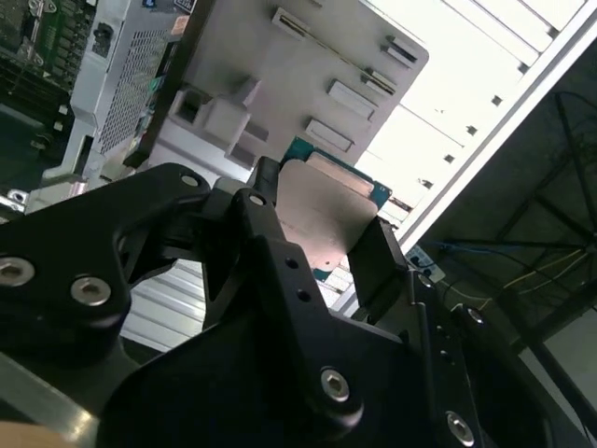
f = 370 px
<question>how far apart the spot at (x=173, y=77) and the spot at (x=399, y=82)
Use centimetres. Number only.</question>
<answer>24.2</answer>
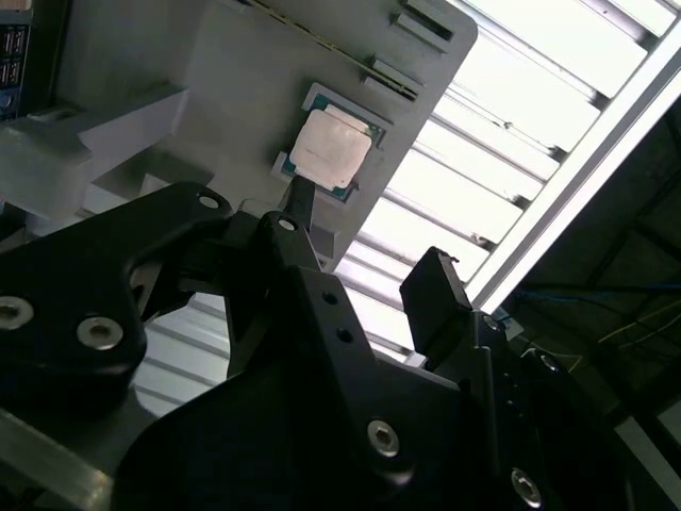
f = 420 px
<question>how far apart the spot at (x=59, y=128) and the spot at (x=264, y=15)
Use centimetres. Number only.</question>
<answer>14.2</answer>
